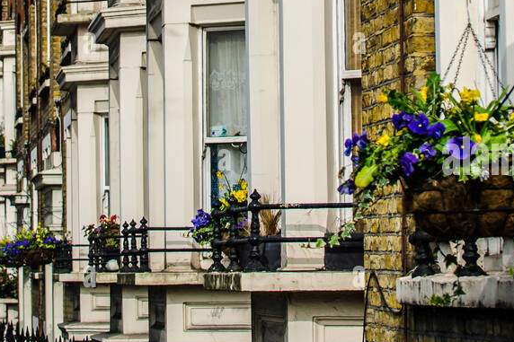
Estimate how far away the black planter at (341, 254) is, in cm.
953.9
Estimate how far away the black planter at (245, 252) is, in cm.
1004.7
